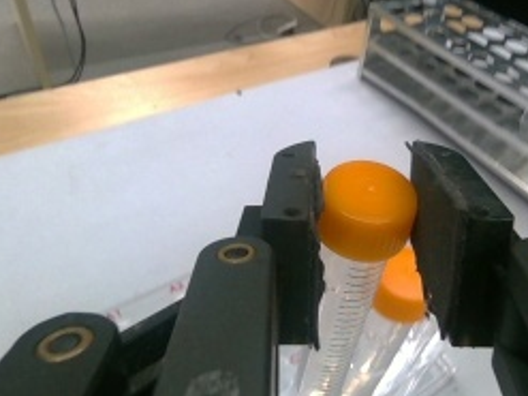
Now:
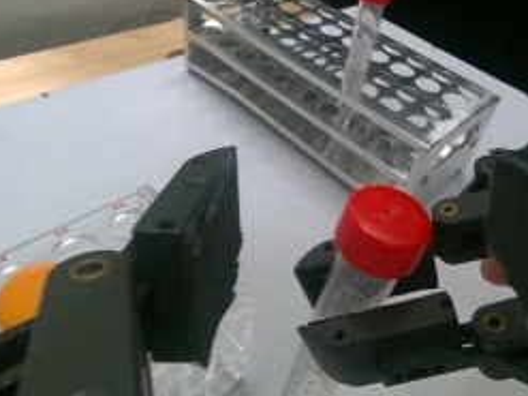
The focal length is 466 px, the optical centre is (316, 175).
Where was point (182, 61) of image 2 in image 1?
[355, 67]
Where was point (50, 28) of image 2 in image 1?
[176, 28]
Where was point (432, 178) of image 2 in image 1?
out of view
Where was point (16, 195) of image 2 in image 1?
[229, 182]
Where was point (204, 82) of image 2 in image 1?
[375, 89]
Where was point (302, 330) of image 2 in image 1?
moved
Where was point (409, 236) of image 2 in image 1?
moved
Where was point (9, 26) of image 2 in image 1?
[142, 25]
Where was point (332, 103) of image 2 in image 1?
[518, 118]
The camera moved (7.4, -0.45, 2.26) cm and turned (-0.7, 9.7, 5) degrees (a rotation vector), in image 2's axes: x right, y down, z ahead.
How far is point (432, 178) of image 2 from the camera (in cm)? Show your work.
In image 1: out of view, so can't triangulate
Depth by eye ≈ 31.8 cm
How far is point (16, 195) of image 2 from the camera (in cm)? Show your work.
In image 1: (229, 182)
Lens distortion: small
Corrected for the turn = (229, 182) rotated by (0.7, -9.7, -5) degrees = (145, 188)
Disparity in x = 145 - 16 = 129 px
Pixels from centre = 145 - 316 = -171 px
Depth = (focal length × move right - pixels from centre × move ahead) / disparity = (466 × 7.4 - (-171) × 2.26) / 129 = (3448.4 - (-386.46)) / 129 = 3834.86 / 129 = 29.7 cm
